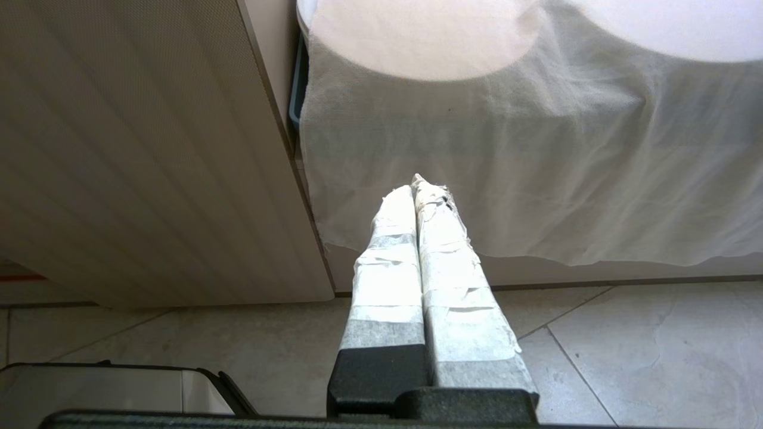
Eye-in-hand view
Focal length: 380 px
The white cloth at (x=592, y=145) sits 37 cm from the camera.
